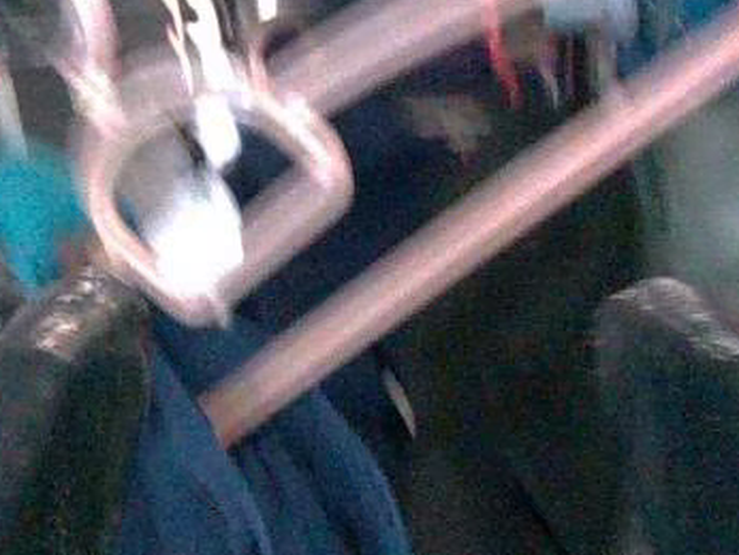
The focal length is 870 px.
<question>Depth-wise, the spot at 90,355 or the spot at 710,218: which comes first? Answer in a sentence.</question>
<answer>The spot at 90,355 sits closer.</answer>
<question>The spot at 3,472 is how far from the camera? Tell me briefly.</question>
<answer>Roughly 2.4 inches.</answer>
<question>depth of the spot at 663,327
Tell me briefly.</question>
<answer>Depth: 3.5 inches.</answer>
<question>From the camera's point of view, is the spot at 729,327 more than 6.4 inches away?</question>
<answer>No</answer>
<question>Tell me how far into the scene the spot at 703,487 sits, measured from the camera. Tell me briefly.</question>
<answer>Roughly 3.1 inches.</answer>
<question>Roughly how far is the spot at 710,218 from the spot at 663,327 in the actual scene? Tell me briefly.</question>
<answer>Roughly 35.2 inches.</answer>
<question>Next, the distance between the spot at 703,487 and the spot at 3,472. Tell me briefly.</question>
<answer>2.3 inches or so.</answer>
